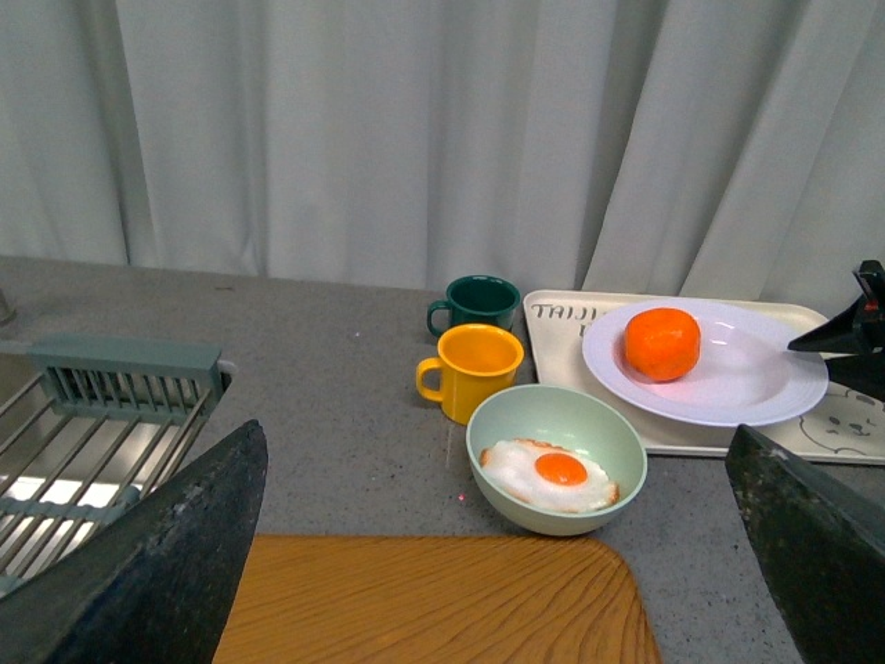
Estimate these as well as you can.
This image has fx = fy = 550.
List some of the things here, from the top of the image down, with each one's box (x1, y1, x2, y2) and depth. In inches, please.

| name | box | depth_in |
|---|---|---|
| dark green mug | [426, 275, 521, 338] | 23.4 |
| beige tray | [523, 290, 885, 465] | 20.9 |
| orange fruit | [624, 307, 701, 382] | 21.3 |
| yellow mug | [416, 324, 524, 425] | 20.4 |
| gray dish rack | [0, 335, 230, 596] | 21.6 |
| light green bowl | [466, 385, 647, 537] | 18.2 |
| fried egg | [480, 439, 620, 513] | 16.6 |
| brown wooden board | [214, 535, 661, 663] | 13.5 |

